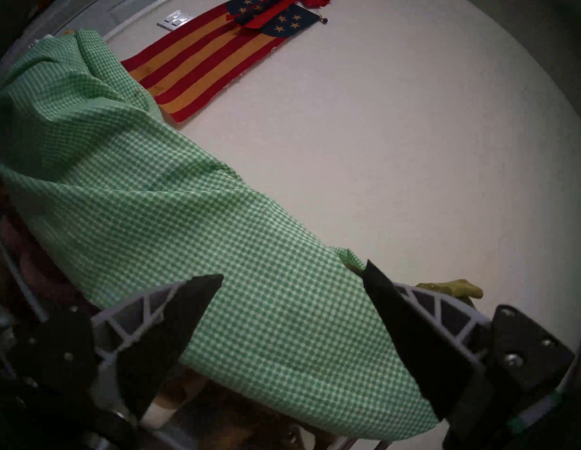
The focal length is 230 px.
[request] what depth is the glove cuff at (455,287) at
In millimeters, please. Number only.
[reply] 289
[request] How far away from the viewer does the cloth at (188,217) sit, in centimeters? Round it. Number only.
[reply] 22
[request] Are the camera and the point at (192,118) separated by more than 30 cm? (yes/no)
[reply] Yes
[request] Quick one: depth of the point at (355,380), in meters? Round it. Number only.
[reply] 0.20
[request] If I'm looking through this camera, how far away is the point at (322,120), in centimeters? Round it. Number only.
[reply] 67
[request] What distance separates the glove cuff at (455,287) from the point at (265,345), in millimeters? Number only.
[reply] 266
